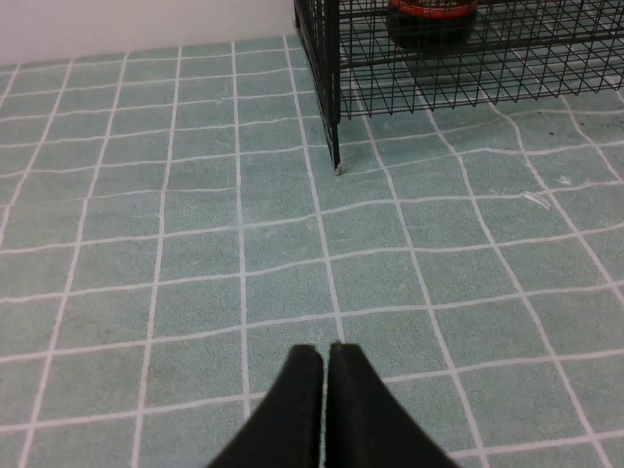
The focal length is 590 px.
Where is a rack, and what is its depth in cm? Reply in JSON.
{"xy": [561, 60], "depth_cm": 47.5}
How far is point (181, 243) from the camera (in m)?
0.333
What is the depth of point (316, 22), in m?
0.364
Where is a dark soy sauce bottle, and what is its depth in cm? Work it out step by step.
Pixel: (429, 23)
Endpoints: (387, 26), (473, 26)
Apparent span = 473 − 387 = 86 px
Physical span ≈ 6.0 cm
Distance = focal length × physical span ÷ apparent span = 590 × 6.0 ÷ 86 = 41.2 cm
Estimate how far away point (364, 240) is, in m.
0.329
